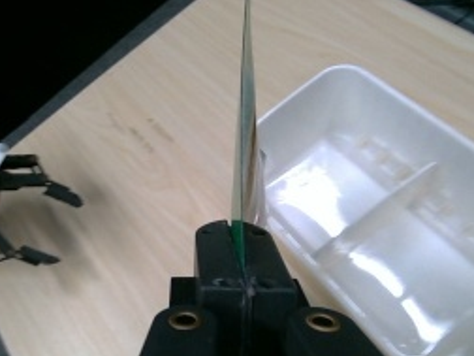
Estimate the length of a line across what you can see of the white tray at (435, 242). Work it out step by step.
Actual size ≈ 16.0 cm
Edge pixels: (348, 308), (463, 138)
Size in the image = √((463 − 348)² + (308 − 138)²) = 205 px
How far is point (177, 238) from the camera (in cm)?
43.7
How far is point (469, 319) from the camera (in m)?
0.330
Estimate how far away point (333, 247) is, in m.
0.338
